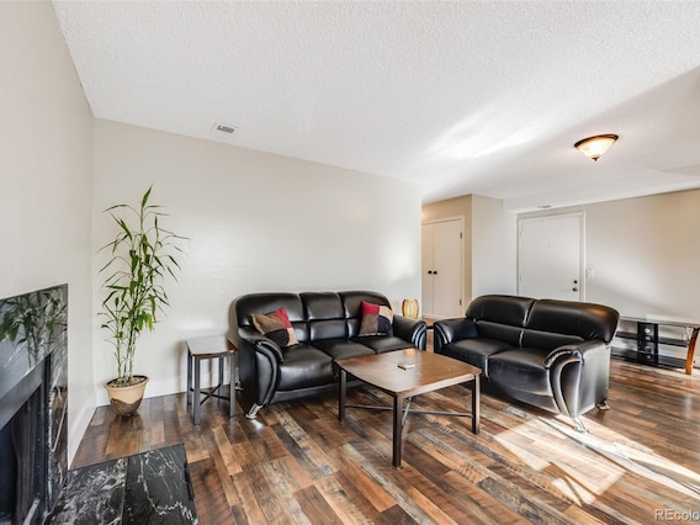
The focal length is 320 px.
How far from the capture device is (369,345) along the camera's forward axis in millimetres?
3230

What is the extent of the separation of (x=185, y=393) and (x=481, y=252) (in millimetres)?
4982

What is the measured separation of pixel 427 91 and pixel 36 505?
308cm

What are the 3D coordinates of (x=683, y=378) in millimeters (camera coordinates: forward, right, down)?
(3748, 3719, 1302)

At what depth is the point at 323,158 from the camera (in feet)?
12.8

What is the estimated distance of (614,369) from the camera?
410 cm

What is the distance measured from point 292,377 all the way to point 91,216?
222 centimetres

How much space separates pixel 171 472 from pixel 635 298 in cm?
600

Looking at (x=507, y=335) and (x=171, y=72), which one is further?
(x=507, y=335)

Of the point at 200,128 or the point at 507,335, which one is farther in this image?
the point at 507,335

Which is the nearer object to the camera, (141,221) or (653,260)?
(141,221)

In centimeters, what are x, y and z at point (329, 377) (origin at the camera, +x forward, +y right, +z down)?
(282, -18, 100)

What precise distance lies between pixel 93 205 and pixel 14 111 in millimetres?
1796

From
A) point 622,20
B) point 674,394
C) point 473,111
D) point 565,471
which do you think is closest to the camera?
point 622,20

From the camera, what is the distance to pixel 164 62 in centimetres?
203

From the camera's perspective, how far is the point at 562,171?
4.32 meters

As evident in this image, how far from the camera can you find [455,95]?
2.42 meters

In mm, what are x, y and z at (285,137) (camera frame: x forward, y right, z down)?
(3225, -652, -1251)

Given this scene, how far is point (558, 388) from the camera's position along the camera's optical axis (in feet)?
8.58

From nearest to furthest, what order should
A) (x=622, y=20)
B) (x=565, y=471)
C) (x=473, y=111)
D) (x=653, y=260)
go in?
(x=622, y=20)
(x=565, y=471)
(x=473, y=111)
(x=653, y=260)

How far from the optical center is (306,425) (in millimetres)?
2512

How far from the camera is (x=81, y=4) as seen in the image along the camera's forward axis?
1.57 metres

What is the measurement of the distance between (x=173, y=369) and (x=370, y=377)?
2.02m
